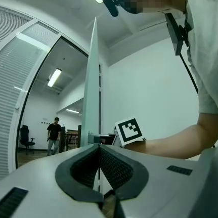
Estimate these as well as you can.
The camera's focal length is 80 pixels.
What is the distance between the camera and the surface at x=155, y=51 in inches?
Approximately 43.2 inches
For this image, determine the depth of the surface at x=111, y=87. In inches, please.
Approximately 53.9 inches
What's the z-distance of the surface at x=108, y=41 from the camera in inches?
Approximately 77.4 inches
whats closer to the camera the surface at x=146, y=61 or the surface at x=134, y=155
The surface at x=134, y=155
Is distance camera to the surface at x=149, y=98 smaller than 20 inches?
No
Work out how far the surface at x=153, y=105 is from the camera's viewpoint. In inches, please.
Approximately 37.0 inches
